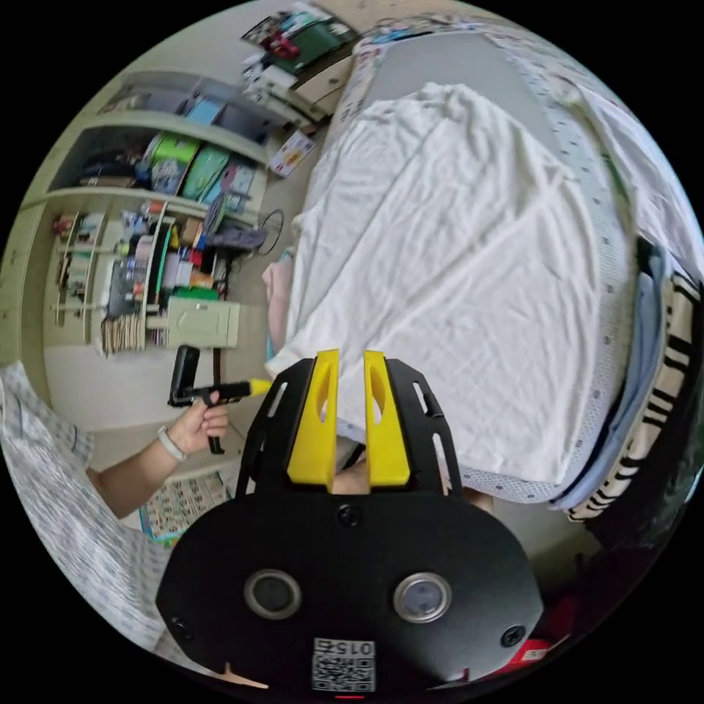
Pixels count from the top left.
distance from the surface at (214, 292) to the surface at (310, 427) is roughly 212 centimetres
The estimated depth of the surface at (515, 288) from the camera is 19 centimetres.
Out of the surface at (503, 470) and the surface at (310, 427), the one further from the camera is the surface at (503, 470).
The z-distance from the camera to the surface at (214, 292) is 163 centimetres.
